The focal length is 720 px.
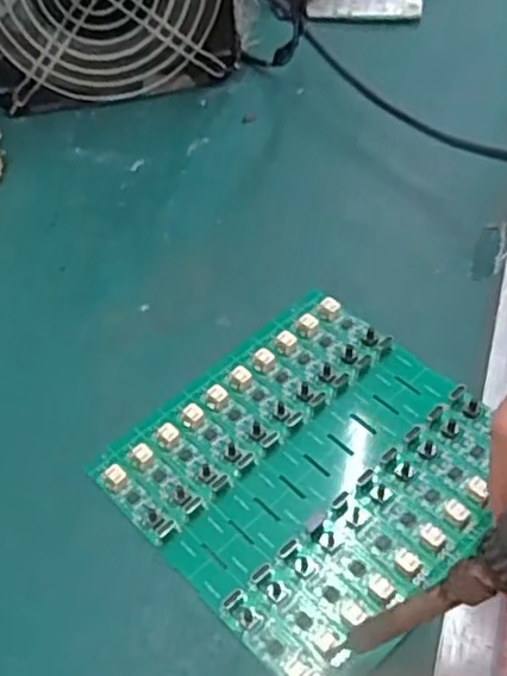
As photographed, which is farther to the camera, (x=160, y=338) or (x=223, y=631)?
(x=160, y=338)

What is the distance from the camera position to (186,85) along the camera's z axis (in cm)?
46.7

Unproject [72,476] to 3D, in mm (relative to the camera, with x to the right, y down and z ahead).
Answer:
(-76, 58, 292)

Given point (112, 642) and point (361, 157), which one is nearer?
point (112, 642)

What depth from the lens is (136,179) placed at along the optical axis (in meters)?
0.41

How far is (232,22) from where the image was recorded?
1.482 feet

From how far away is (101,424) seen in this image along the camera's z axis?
308mm

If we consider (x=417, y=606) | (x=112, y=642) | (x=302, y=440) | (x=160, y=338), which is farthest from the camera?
(x=160, y=338)

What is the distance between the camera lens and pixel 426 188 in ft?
1.31

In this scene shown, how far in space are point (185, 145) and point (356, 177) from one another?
101 mm

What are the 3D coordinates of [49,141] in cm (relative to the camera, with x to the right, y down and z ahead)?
(-12.4, -11.7, 44.0)

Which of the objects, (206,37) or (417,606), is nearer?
(417,606)

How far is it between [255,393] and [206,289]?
0.07 meters

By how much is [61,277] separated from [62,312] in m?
0.02

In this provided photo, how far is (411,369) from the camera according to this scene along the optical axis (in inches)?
12.50

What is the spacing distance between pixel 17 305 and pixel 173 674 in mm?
197

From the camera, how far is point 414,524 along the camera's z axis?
0.887 ft

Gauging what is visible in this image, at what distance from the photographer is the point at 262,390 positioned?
12.27 inches

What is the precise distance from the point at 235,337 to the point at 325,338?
0.04m

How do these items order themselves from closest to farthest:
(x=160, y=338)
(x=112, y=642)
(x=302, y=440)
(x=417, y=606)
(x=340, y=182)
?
(x=417, y=606), (x=112, y=642), (x=302, y=440), (x=160, y=338), (x=340, y=182)

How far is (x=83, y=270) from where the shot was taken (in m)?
0.37

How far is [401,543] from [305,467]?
1.87 inches

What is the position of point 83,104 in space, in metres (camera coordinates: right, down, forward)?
(-0.107, -0.144, 0.458)
